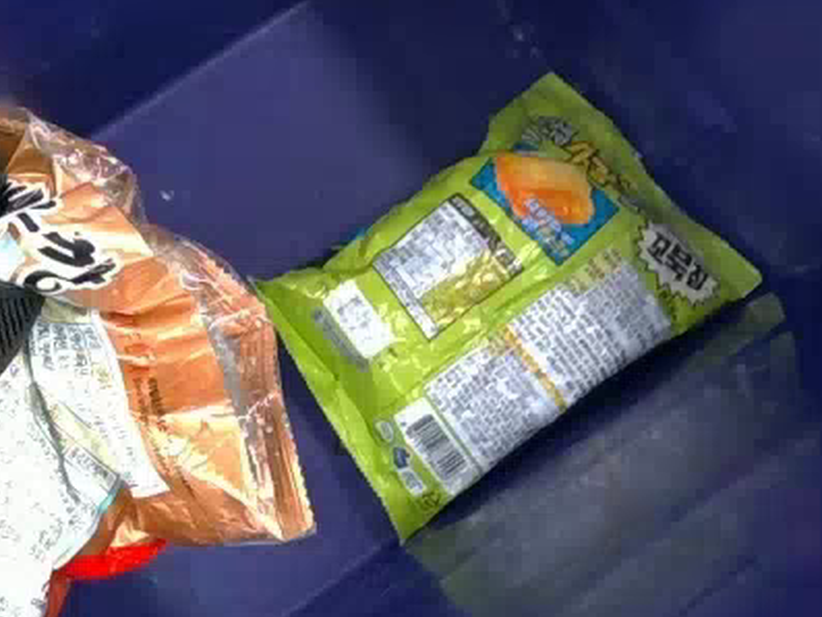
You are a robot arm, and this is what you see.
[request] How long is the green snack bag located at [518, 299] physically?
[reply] 13.7 cm
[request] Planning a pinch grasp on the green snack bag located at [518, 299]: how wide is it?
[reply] 8.4 cm
